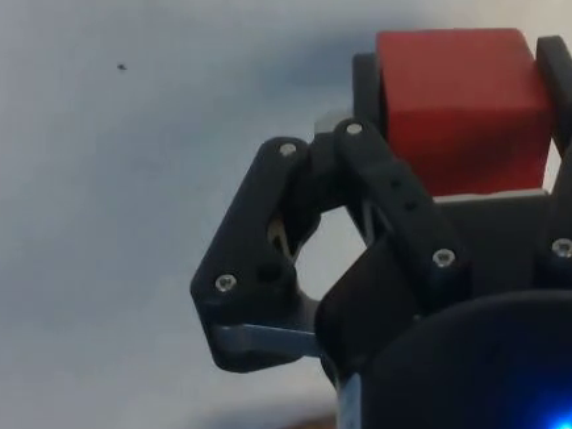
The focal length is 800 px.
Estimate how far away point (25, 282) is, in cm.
38.7
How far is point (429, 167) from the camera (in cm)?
20.8
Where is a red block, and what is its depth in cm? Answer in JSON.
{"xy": [470, 115], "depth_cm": 20.0}
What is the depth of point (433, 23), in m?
0.32
